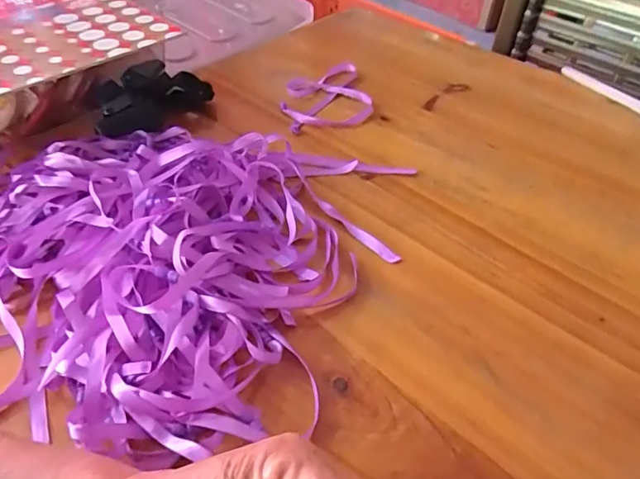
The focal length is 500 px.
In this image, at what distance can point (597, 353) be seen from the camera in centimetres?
38.0

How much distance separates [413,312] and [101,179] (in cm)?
30.6

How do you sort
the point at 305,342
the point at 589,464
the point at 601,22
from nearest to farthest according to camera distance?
1. the point at 589,464
2. the point at 305,342
3. the point at 601,22

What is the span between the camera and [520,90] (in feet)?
2.22

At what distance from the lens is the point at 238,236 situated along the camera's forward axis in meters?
0.44

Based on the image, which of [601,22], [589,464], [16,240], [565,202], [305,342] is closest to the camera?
[589,464]

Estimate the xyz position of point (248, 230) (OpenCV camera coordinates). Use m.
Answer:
(-0.063, -0.008, 0.445)

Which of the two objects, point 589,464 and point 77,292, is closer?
point 589,464

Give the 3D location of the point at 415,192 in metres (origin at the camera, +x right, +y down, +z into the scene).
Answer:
(0.098, -0.049, 0.514)

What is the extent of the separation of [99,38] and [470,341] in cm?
48.0

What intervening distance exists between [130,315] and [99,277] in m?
0.05

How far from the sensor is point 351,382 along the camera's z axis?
35.9cm

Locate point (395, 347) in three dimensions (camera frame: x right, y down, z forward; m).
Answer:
(0.056, 0.080, 0.375)

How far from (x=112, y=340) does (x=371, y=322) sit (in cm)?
19.0

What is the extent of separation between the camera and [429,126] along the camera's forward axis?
0.58 m

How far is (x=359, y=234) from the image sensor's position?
18.15 inches

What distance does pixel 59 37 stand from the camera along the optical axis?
0.54m

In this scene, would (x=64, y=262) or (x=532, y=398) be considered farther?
(x=64, y=262)

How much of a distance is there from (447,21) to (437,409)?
157.9cm

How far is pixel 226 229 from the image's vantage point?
43.2 cm

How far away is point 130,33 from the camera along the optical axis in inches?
21.22

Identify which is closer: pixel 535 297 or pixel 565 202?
pixel 535 297

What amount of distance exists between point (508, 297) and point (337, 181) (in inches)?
8.07
